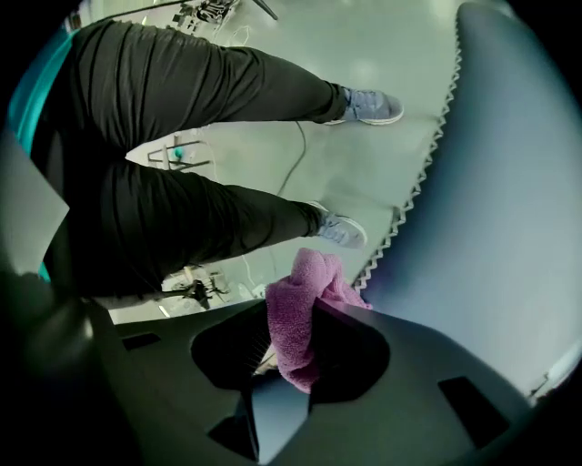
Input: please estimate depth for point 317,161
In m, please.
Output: 0.546
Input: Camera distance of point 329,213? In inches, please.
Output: 21.3
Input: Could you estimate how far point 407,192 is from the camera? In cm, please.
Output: 37.3
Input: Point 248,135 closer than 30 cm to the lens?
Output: no
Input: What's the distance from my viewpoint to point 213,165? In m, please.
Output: 1.082
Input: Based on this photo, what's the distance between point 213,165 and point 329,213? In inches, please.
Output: 45.6
